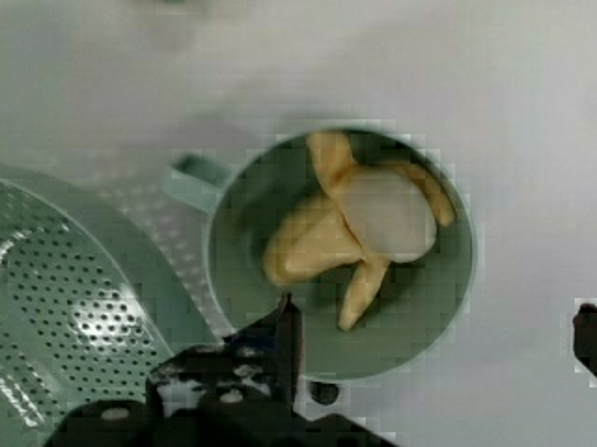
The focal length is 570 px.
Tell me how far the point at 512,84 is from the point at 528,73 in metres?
0.01

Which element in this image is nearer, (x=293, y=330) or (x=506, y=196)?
(x=293, y=330)

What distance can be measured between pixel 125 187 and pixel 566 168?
0.847 ft

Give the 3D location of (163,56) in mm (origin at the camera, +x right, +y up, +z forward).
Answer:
(-83, 102, 356)

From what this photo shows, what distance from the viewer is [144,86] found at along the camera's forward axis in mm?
354

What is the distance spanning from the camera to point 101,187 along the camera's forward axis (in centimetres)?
34.7

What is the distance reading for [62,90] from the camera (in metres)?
0.36

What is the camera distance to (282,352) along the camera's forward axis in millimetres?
126

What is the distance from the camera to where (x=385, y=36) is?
347mm

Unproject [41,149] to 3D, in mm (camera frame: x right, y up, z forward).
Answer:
(-153, 44, 352)

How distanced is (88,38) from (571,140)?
29.8cm

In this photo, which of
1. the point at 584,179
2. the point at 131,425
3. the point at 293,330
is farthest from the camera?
the point at 584,179

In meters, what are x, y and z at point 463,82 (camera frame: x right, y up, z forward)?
(0.099, 0.084, 0.340)

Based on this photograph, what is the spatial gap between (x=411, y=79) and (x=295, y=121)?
74 millimetres

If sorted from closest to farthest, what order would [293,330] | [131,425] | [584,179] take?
1. [131,425]
2. [293,330]
3. [584,179]

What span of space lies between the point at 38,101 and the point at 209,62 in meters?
0.11

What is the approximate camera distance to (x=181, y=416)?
105mm

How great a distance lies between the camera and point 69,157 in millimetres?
350

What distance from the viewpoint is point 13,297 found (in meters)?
0.33

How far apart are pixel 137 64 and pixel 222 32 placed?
56 mm

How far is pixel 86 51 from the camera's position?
14.16 inches

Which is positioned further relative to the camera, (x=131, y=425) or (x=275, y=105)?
(x=275, y=105)

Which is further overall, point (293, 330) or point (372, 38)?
point (372, 38)
